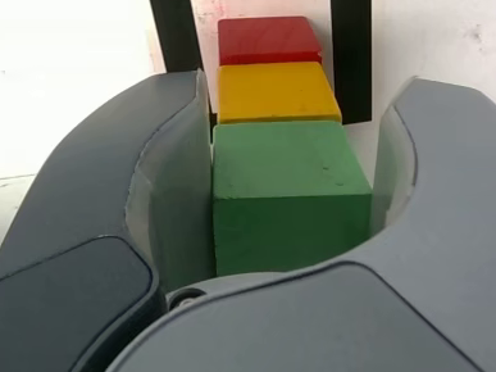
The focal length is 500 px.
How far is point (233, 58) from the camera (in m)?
0.196
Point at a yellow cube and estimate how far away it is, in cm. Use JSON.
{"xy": [276, 94], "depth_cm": 17.0}
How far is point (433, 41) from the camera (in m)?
0.233
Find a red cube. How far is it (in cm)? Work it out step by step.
Location: (268, 40)
Opposite edges: (217, 42), (319, 38)
Apparent size = sqrt((319 - 217)**2 + (42 - 38)**2) = 102 px
True size ~ 4.1 cm
Distance = focal length * true size / apparent size = 500 * 4.1 / 102 = 20.1 cm
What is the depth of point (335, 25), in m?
0.229
